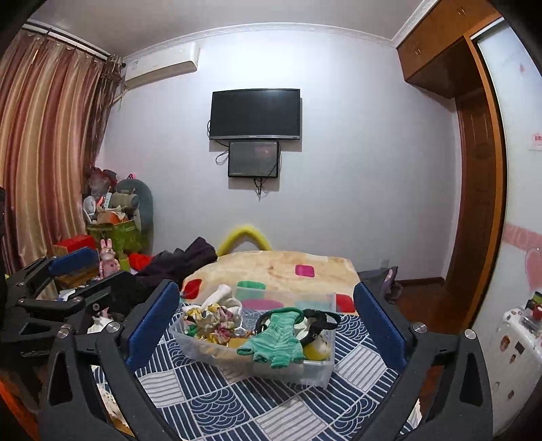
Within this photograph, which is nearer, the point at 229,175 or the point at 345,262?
the point at 345,262

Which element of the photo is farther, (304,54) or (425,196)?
(425,196)

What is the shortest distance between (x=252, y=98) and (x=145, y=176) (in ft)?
4.01

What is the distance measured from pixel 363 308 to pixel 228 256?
97.8 cm

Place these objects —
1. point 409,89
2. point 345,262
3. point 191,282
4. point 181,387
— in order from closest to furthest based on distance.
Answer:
1. point 181,387
2. point 191,282
3. point 345,262
4. point 409,89

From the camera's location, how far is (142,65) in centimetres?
137.5

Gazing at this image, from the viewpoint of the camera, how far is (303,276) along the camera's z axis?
2.794 ft

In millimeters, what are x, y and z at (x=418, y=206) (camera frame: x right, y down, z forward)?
(1435, -182, 1568)

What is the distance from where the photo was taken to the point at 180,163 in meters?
1.70

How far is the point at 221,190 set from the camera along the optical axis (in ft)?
5.63

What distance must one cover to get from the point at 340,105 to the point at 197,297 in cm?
172.2

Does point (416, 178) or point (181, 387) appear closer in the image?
point (181, 387)

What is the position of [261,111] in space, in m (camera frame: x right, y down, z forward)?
(-0.030, -0.897, 1.485)

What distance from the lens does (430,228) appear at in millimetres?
1595

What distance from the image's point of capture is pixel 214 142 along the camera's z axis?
163.5 cm

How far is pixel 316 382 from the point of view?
0.773ft

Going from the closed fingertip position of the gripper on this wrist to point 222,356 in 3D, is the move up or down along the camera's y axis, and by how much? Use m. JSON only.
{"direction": "down", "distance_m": 0.161}

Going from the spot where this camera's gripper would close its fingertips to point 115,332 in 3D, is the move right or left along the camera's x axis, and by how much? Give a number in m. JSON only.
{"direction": "left", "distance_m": 0.064}

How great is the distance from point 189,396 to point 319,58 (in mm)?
2180

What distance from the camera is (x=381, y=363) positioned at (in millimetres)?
246

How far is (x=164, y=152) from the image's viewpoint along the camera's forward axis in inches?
66.32

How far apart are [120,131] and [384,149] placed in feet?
8.56

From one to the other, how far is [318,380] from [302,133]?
1.65m

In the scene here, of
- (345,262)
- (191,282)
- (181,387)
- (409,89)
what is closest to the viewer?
(181,387)

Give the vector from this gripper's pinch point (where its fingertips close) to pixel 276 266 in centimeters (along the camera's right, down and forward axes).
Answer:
(4.9, 14.3, 78.3)

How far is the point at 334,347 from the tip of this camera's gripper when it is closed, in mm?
189

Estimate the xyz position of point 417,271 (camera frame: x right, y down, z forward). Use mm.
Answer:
(1559, 467, 1700)
